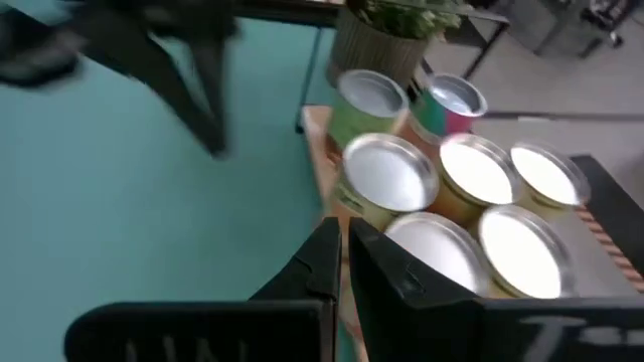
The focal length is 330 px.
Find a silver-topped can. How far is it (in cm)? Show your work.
Location: (428, 235)
Opposite edges: (400, 218), (490, 276)
Apparent size = √((490 - 400)² + (276 - 218)²) = 107 px
Actual size ≈ 6.3 cm
Distance from the camera = focal length × actual size / apparent size = 330 × 6.3 / 107 = 19.4 cm
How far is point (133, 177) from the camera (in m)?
0.328
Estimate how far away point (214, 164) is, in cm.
36.2
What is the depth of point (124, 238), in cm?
29.1
